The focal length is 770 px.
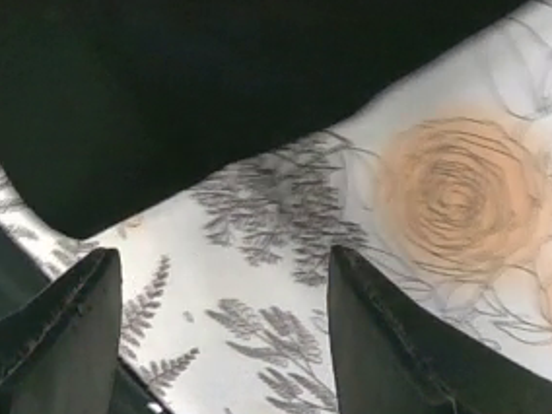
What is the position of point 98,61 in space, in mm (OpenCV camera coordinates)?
(-44, -36, 185)

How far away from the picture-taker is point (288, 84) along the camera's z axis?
176 millimetres

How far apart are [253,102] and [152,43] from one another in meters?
0.028

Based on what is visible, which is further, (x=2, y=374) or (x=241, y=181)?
(x=241, y=181)

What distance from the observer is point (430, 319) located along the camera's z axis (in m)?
0.108

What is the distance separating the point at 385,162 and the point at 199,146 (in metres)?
0.046

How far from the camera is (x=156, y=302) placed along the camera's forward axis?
22.0 cm

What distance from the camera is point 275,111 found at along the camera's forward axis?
181mm

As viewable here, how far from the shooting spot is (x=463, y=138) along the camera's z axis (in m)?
0.176

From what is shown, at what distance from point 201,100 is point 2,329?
0.093 metres

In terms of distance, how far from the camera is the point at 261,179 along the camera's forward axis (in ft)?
0.649

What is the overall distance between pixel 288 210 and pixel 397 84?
0.043 metres

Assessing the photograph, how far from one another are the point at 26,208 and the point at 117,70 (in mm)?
68

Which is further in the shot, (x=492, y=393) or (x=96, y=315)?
(x=96, y=315)

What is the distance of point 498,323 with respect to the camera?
18.5 cm

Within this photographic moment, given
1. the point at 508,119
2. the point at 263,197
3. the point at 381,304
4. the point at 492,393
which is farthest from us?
the point at 263,197

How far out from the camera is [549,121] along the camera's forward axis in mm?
169

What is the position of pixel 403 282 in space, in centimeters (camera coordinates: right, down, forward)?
(3.1, 1.8, 19.1)

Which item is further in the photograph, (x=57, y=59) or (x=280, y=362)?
(x=280, y=362)

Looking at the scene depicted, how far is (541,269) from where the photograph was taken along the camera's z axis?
0.584ft

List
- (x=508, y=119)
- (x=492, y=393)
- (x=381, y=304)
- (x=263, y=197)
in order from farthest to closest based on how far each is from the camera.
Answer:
(x=263, y=197) > (x=508, y=119) > (x=381, y=304) > (x=492, y=393)

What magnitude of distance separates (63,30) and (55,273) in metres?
0.080

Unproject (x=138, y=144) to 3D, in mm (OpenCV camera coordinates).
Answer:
(-35, -16, 191)
